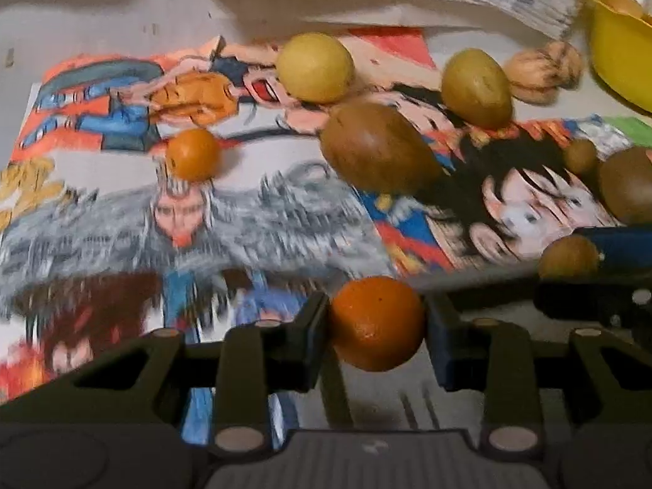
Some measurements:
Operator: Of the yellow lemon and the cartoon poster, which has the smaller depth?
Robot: The cartoon poster.
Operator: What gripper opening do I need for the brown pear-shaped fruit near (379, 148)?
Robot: About 5.2 cm.
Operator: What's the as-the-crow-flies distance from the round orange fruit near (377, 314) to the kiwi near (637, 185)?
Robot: About 23.0 cm.
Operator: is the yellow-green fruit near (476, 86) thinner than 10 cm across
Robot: Yes.
